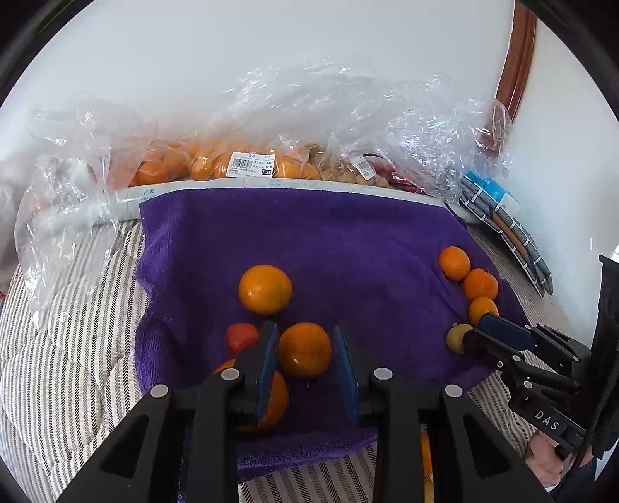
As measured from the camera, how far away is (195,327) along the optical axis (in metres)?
0.138

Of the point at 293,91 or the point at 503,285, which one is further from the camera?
the point at 293,91

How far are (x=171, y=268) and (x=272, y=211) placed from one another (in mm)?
112

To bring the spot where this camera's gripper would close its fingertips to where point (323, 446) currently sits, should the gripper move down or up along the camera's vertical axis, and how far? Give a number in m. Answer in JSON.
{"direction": "down", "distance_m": 0.046}

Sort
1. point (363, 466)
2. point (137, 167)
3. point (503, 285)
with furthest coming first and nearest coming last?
point (503, 285) > point (137, 167) > point (363, 466)

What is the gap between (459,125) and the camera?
25.2cm

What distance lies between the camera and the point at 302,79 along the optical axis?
26.0 centimetres

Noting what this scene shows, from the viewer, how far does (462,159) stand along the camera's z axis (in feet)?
0.914

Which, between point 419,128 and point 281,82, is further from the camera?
point 419,128

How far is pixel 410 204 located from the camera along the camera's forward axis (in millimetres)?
271

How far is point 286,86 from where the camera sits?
26.2cm

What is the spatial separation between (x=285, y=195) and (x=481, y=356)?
0.724 ft

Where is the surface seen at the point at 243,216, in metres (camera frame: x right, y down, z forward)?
(-0.055, -0.047, 0.204)

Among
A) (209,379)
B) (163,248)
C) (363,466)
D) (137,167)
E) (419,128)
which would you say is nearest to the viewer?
(209,379)

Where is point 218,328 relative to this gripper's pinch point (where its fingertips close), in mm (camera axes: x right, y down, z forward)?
(-57, 4, 16)

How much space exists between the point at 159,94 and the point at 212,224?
245 millimetres

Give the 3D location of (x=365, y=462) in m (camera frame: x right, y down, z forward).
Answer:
(0.037, 0.121, 0.108)

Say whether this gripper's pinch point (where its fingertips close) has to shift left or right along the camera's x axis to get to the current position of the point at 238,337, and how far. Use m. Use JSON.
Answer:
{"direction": "left", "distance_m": 0.038}

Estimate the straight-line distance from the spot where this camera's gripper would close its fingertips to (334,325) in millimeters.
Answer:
44

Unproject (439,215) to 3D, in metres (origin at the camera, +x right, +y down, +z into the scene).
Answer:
(0.182, -0.072, 0.282)

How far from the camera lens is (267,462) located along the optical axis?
7.7 cm

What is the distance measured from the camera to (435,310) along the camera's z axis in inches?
7.78

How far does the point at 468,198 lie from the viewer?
1.101 ft

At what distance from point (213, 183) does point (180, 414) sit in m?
0.203

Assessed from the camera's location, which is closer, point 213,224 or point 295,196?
point 213,224

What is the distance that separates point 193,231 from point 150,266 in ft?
0.168

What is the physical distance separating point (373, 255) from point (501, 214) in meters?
0.293
